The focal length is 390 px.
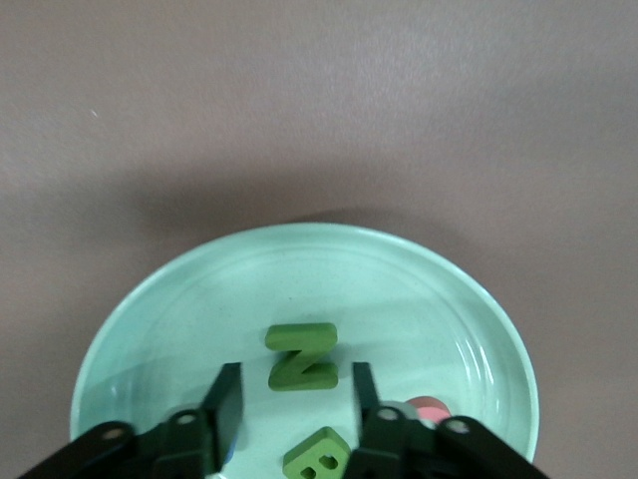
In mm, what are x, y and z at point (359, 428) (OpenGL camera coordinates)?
(12, -60, -122)

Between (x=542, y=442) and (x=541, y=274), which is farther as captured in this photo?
(x=542, y=442)

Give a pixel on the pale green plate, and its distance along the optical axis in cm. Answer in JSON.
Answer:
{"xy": [178, 309], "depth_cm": 16.7}

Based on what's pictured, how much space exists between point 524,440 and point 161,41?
8.86 inches

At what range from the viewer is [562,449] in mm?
202

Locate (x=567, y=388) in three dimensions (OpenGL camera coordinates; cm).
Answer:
(12.5, -7.5, -19.3)

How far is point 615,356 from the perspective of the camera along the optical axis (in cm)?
18.9

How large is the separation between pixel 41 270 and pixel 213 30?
0.127 m

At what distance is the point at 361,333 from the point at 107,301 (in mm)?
116

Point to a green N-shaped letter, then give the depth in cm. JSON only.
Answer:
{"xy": [302, 355], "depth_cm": 17.2}

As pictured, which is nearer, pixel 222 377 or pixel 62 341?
pixel 222 377

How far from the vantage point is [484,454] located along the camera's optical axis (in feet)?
0.311

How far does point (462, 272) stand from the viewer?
5.96 inches

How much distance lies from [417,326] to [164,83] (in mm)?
148

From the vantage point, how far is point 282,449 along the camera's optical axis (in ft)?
0.629

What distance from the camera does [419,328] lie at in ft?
0.574

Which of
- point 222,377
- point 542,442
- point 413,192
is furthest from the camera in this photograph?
point 542,442

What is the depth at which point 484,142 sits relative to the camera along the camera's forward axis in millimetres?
162

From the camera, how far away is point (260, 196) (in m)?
0.164
